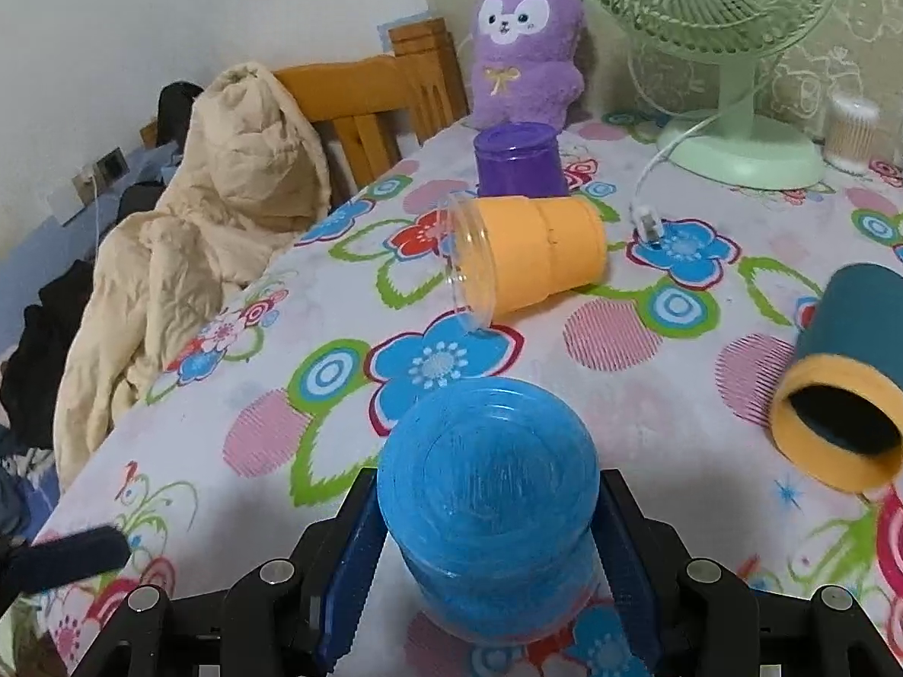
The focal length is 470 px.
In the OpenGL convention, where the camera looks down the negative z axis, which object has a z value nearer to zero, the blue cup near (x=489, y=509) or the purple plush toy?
The blue cup

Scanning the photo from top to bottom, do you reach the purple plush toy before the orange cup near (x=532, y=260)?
Yes

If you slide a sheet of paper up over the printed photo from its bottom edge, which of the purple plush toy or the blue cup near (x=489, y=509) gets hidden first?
The blue cup

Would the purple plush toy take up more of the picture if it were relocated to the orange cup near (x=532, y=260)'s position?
Yes

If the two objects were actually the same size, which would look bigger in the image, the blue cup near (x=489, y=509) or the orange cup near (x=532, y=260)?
The blue cup

